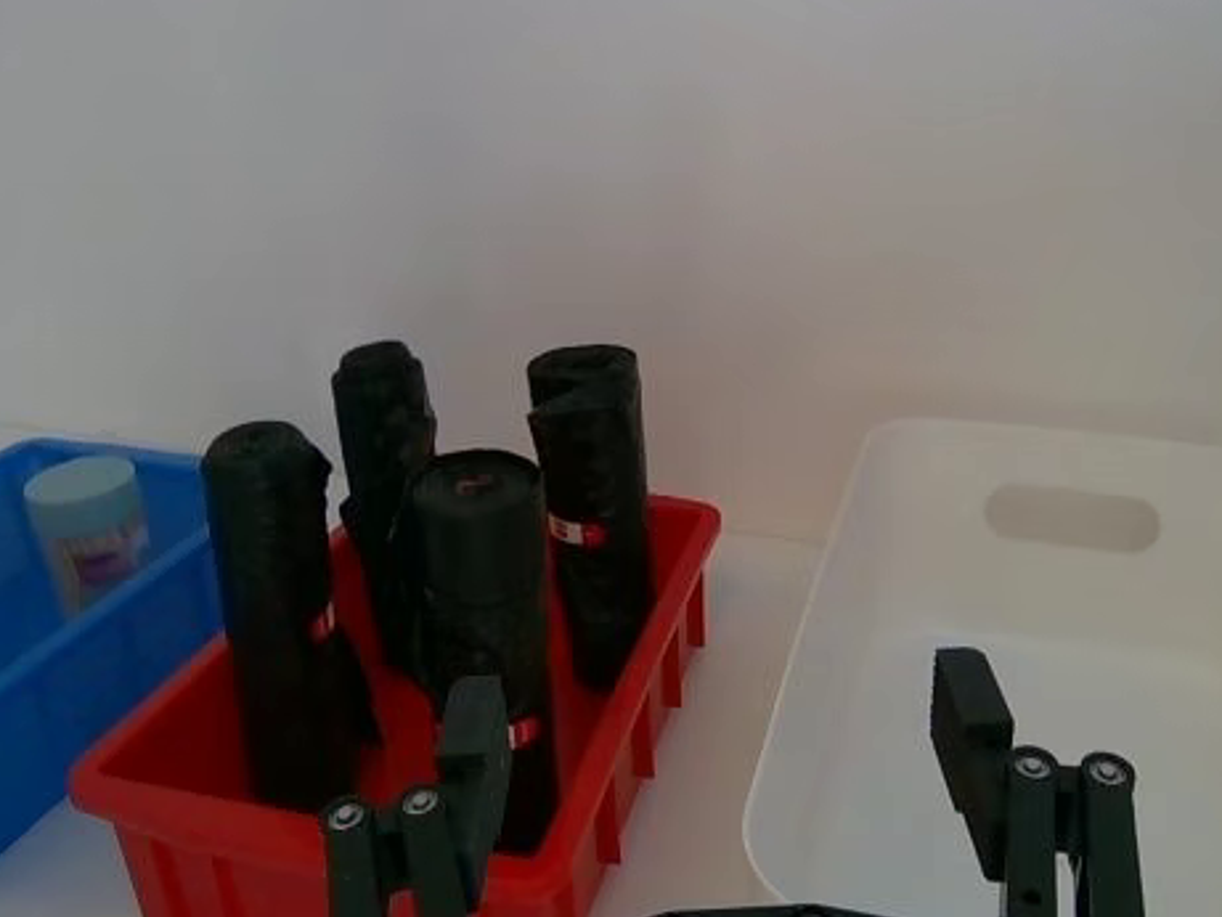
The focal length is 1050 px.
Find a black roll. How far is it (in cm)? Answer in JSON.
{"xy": [584, 388], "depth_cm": 42.5}
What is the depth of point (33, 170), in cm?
66.9
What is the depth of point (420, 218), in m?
0.61
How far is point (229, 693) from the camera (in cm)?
41.3
